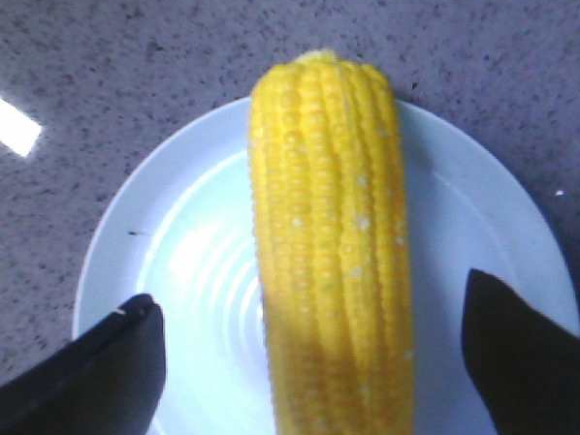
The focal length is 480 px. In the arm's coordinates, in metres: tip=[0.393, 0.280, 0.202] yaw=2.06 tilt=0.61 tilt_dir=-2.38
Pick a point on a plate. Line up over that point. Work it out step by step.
Plate: at (175, 245)
Spot straight below the gripper: (335, 321)
Offset right in the picture ≈ -0.074 m
Offset up in the picture ≈ 0.031 m
Picture right, in the arm's axes = (cos(yaw), sin(yaw)) = (cos(2.06), sin(2.06)) = (-0.470, 0.883)
Picture up, in the arm's axes = (-sin(yaw), cos(yaw)) = (-0.883, -0.470)
Move = offset right × picture right + offset up × picture up = -0.074 × (-0.470, 0.883) + 0.031 × (-0.883, -0.470) = (0.007, -0.080) m
Goal = tip + move = (0.393, 0.280) + (0.007, -0.080) = (0.400, 0.200) m
Length of the move = √(0.007² + (-0.080)²) = 0.080 m
Already lined up (within 0.02 m)? 0.080 ≥ 0.02, so no
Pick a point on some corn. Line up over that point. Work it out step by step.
Corn: at (330, 245)
Spot straight below the gripper: (335, 321)
Offset right in the picture ≈ 0.001 m
Offset up in the picture ≈ 0.022 m
Picture right, in the arm's axes = (cos(yaw), sin(yaw)) = (cos(2.06), sin(2.06)) = (-0.470, 0.883)
Picture up, in the arm's axes = (-sin(yaw), cos(yaw)) = (-0.883, -0.470)
Move = offset right × picture right + offset up × picture up = 0.001 × (-0.470, 0.883) + 0.022 × (-0.883, -0.470) = (-0.020, -0.009) m
Goal = tip + move = (0.393, 0.280) + (-0.020, -0.009) = (0.373, 0.271) m
Length of the move = √((-0.020)² + (-0.009)²) = 0.022 m
Already lined up (within 0.02 m)? 0.022 ≥ 0.02, so no
